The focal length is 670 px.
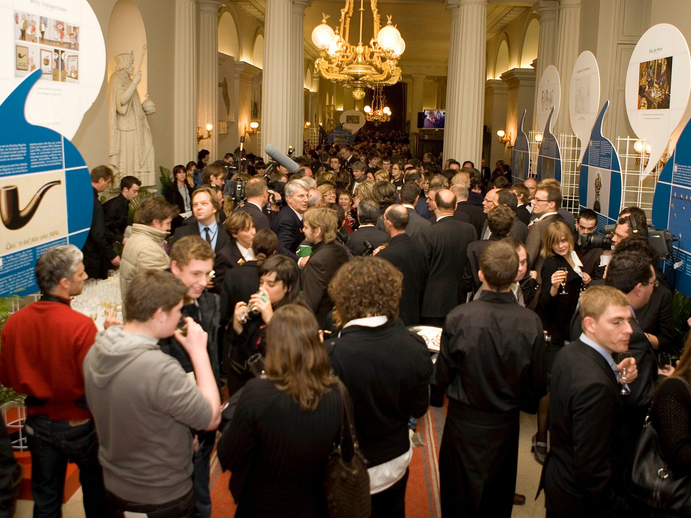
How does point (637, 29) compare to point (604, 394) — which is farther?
point (637, 29)

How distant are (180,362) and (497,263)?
1.55m

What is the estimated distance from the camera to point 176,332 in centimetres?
274

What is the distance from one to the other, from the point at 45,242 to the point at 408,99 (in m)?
31.8

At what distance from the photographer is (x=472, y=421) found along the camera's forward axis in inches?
130

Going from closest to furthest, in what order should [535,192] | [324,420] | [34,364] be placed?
[324,420] < [34,364] < [535,192]

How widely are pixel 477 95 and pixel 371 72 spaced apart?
295 cm

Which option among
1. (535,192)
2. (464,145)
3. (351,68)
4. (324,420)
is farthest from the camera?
(464,145)

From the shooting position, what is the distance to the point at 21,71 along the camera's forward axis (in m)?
4.39

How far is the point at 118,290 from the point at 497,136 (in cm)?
1684

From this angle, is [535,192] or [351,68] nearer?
[535,192]

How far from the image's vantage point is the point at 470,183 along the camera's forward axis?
9530mm

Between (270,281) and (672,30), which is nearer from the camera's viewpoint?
(270,281)

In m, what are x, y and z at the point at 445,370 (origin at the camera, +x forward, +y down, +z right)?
(3.29, 0.55, 0.50)

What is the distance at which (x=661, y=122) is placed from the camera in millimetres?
6859

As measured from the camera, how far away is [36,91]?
4403 millimetres

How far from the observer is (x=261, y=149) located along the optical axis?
49.6 ft

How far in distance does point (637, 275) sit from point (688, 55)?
146 inches

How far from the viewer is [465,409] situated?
3.32 meters

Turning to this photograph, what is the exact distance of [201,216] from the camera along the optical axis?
5.30 meters

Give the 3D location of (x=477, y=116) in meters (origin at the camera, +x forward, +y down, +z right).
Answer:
(12.64, -2.72, 2.53)

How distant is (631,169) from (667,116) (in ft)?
13.7

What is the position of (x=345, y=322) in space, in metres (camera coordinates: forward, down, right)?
(3.04, 0.29, 0.00)
